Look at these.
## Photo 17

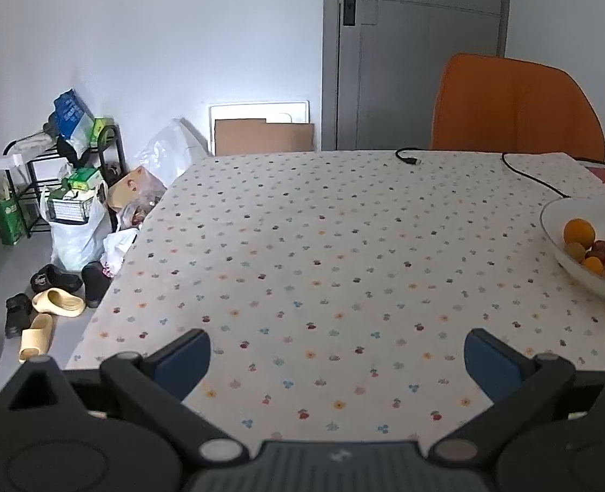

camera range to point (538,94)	81 cm
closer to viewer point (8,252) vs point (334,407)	Point (334,407)
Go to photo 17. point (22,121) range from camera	171 cm
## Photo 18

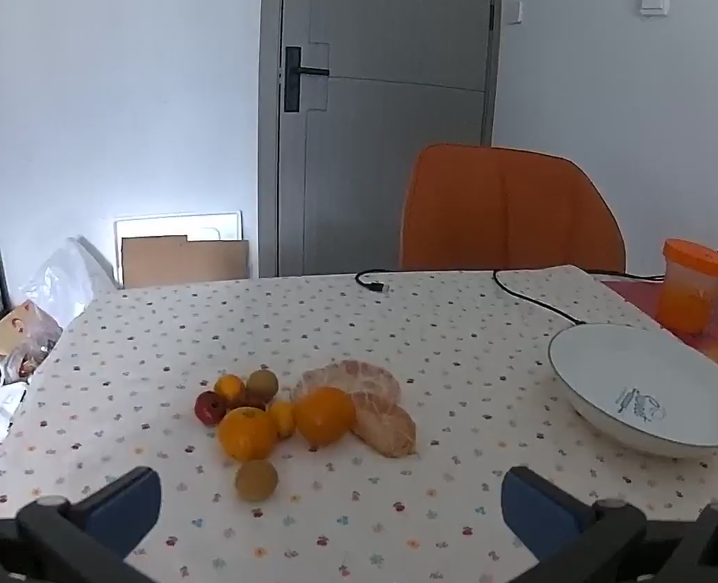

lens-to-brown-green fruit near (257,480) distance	30 cm
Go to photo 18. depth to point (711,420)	38 cm
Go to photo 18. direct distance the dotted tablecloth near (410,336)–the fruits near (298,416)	20 cm
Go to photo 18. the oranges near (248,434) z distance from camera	32 cm
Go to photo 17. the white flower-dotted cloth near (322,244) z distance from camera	42 cm
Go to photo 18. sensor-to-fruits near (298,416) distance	35 cm
